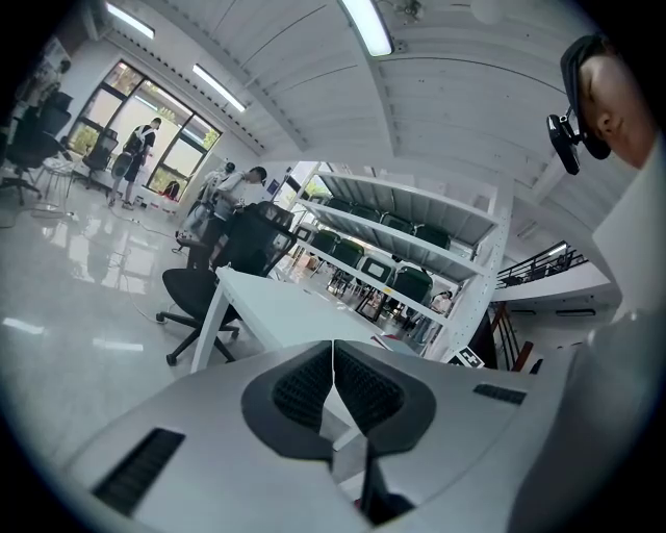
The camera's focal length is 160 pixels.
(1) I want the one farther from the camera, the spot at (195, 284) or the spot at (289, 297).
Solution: The spot at (195, 284)
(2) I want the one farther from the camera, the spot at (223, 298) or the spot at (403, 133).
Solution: The spot at (403, 133)
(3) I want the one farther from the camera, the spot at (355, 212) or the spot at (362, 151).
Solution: The spot at (362, 151)
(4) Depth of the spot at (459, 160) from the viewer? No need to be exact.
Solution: 1.6 meters
